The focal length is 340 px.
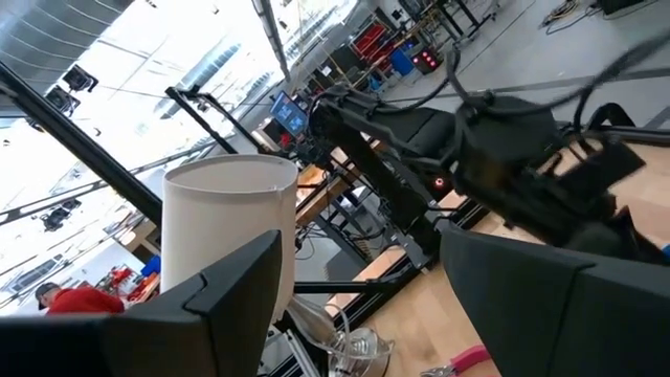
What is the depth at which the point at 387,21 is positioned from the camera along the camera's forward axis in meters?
5.397

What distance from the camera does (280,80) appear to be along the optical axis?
5078 mm

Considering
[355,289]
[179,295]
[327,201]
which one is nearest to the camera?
[179,295]

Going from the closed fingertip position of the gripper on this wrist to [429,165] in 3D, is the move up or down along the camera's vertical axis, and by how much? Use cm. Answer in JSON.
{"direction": "up", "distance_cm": 4.1}

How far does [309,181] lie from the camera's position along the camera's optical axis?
2.406 metres

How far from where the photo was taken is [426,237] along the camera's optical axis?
741mm

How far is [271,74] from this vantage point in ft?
16.553

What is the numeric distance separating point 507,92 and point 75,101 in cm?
438.2

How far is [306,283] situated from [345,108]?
414 millimetres

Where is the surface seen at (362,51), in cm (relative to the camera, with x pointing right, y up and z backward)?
(46.0, 215.4, -541.7)

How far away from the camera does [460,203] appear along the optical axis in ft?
2.756

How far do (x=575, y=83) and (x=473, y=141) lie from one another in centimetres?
313.5

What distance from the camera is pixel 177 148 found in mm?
4486

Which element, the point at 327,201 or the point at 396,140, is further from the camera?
the point at 327,201

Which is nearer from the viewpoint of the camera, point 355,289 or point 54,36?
point 355,289

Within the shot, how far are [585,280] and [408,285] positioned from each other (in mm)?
736

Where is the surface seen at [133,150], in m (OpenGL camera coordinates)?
(-2.520, 0.463, -4.257)

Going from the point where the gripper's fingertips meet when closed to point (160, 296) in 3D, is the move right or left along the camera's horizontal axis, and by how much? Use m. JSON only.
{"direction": "left", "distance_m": 0.045}

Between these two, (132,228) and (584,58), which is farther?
(132,228)

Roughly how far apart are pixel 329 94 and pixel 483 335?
47.7 cm

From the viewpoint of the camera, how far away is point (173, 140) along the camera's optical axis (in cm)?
447.2

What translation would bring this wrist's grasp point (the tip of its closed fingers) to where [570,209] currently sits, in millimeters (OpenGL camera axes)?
(198, -2, -188)

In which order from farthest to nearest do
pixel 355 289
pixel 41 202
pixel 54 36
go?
pixel 41 202 → pixel 54 36 → pixel 355 289

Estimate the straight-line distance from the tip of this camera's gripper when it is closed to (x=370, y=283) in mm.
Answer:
686

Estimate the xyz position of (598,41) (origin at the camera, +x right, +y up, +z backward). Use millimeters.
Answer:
(2301, 1267, -2933)

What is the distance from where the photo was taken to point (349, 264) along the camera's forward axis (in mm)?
2441

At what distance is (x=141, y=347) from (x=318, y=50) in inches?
218.35
